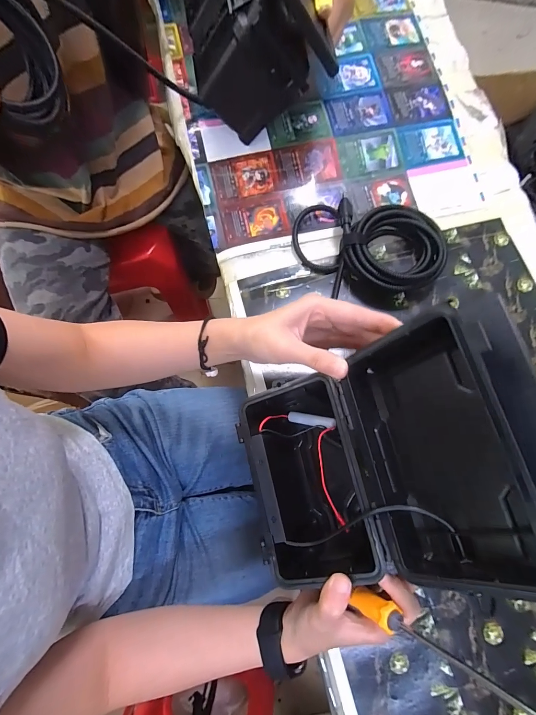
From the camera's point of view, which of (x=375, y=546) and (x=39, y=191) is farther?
(x=39, y=191)

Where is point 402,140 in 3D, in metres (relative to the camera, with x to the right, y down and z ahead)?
(0.191, -0.292, 0.512)

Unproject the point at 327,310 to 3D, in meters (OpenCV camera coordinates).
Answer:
(0.050, -0.032, 0.276)

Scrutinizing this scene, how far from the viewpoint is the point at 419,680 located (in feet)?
0.844

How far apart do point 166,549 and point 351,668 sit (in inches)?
10.31

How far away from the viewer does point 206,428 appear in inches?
19.08

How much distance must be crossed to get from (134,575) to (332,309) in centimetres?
39.4

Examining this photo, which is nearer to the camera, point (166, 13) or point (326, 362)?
point (326, 362)

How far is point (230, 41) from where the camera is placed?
1.309ft

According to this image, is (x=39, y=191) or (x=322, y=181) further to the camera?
(x=39, y=191)

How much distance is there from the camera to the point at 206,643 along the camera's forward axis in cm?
25.5

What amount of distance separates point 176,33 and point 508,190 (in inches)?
21.58

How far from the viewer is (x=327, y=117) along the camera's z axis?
20.17 inches

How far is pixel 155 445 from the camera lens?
17.80 inches

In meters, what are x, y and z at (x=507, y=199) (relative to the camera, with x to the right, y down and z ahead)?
(0.337, -0.208, 0.492)

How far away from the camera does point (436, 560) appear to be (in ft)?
0.683

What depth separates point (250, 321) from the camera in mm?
310

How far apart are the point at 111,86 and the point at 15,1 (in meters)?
0.309

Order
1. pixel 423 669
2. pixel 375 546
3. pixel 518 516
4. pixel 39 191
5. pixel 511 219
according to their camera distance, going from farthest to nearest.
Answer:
1. pixel 39 191
2. pixel 511 219
3. pixel 423 669
4. pixel 375 546
5. pixel 518 516

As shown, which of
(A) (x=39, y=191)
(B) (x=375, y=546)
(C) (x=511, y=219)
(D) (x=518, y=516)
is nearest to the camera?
(D) (x=518, y=516)

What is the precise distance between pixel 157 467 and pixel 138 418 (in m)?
0.082

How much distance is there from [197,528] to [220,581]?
84 millimetres

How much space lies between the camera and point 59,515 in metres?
0.241
